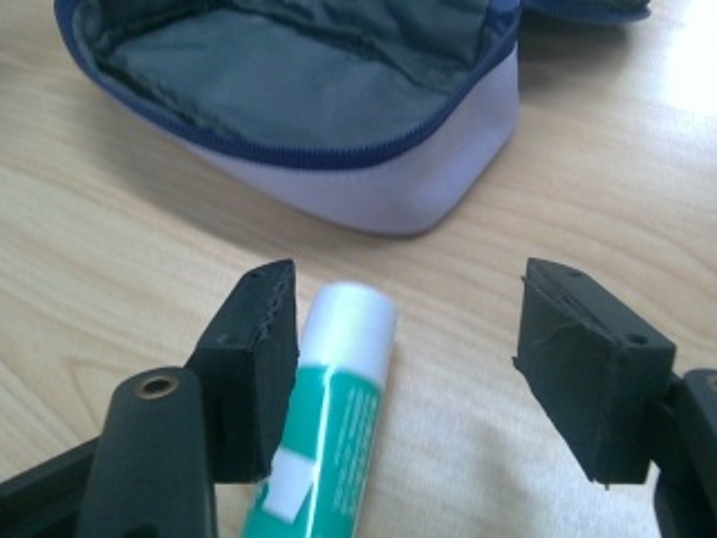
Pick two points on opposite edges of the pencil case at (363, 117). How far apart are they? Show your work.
True span ≈ 14.4 cm
Opposite edges: (142, 117), (516, 117)
Apparent span = 516 − 142 = 374 px
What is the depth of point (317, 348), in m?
0.123
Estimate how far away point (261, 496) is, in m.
0.105
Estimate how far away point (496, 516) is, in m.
0.120
